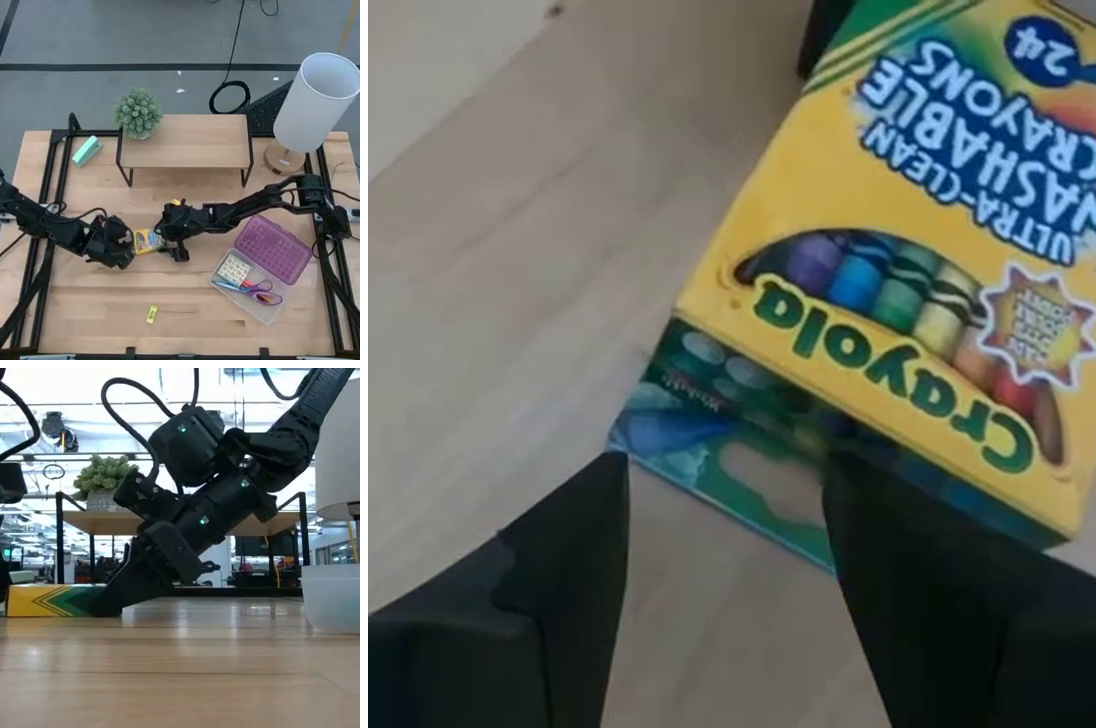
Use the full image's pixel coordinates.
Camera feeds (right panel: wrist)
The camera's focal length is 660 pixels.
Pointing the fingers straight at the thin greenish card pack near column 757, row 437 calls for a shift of 0.5 centimetres right and 0.5 centimetres up.
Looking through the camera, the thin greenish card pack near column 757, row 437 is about 11.5 centimetres away.
